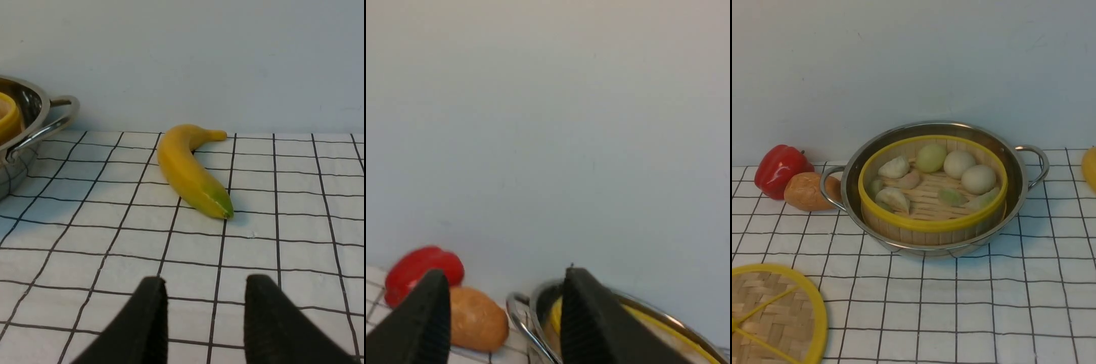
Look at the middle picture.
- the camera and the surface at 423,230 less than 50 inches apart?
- Yes.
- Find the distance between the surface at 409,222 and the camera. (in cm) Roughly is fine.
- 57 centimetres.
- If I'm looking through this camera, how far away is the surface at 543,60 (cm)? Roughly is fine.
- 54 centimetres.
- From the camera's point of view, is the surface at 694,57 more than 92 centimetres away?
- No.
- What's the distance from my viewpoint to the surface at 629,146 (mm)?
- 593 millimetres.
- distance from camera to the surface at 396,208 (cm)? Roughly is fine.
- 56 centimetres.
